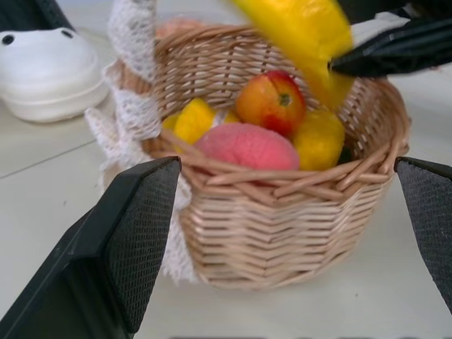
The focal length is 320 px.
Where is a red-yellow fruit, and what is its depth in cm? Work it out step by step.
Pixel: (273, 99)
Edge pixels: (242, 89), (306, 112)
Apparent span = sqrt((306 - 242)^2 + (112 - 89)^2) = 68 px
True span ≈ 5.1 cm
Distance = focal length * true span / apparent span = 320 * 5.1 / 68 = 24.0 cm
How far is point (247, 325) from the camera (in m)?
0.183
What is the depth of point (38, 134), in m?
0.305
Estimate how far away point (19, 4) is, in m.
0.351
